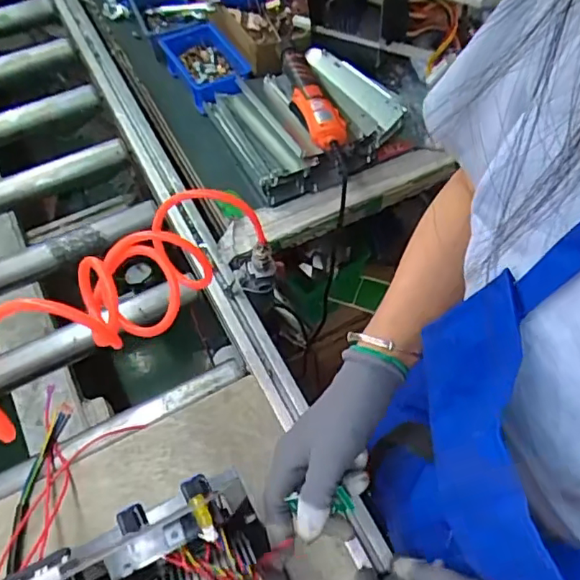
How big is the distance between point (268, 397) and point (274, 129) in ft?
1.28

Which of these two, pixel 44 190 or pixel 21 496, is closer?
pixel 21 496

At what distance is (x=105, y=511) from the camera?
24.43 inches

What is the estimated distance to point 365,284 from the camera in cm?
117.5

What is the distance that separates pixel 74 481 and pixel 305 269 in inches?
24.15

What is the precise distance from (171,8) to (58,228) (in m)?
0.49

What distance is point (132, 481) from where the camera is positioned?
0.64m

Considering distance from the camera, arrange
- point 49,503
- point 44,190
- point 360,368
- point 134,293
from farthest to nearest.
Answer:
point 44,190 → point 134,293 → point 49,503 → point 360,368

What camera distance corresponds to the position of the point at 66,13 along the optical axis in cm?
118.6

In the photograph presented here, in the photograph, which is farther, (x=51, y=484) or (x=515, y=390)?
(x=51, y=484)

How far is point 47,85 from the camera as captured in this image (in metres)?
1.50

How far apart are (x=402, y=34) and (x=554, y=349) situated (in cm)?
74.2

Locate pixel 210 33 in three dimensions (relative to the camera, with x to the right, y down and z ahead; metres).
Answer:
(-0.138, -0.451, 0.982)

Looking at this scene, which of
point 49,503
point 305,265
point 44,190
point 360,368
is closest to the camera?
point 360,368

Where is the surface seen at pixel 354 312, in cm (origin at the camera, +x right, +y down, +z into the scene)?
(13.6, 4.8, 116.1)

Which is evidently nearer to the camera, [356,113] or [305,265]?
[356,113]

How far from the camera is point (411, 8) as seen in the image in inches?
31.27

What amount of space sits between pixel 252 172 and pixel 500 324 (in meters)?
0.56

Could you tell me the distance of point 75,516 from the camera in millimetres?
616

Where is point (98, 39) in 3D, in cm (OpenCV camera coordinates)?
(-36.7, -48.0, 108.6)

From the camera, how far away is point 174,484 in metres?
0.63

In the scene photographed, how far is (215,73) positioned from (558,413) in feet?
2.70

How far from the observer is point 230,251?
763 millimetres
